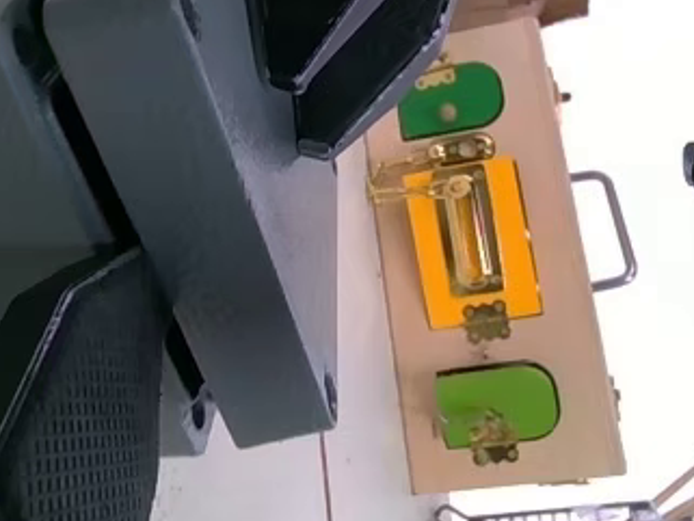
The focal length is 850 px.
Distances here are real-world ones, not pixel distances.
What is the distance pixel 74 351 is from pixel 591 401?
1.607 ft

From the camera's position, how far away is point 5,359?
7.1cm

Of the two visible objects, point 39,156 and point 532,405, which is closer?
point 39,156

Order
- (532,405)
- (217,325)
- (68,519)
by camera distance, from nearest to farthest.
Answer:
(68,519)
(217,325)
(532,405)

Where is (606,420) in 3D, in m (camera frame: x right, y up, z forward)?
(0.155, -0.095, 0.529)

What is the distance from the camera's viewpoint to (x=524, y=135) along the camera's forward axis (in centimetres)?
54.8

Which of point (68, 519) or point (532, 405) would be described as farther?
point (532, 405)

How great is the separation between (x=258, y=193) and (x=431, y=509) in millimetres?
493

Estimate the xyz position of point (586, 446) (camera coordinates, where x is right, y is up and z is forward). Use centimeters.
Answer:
(14.3, -11.0, 52.8)

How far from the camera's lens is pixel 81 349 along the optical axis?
0.077m

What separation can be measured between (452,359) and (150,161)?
0.451m

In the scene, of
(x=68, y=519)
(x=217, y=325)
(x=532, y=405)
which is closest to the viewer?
(x=68, y=519)

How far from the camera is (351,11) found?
10.5 cm

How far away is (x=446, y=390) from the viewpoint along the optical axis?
52.3 centimetres

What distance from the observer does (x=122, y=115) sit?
8.6 cm

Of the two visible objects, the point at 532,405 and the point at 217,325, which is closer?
the point at 217,325

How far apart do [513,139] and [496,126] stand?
1.4 centimetres

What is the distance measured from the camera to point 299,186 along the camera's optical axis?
117mm

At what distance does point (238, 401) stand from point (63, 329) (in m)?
0.039

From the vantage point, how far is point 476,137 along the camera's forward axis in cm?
54.2

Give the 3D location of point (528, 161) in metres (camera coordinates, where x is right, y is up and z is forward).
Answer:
(0.116, 0.064, 0.545)

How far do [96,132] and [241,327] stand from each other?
0.030 metres

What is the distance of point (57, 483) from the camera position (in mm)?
69
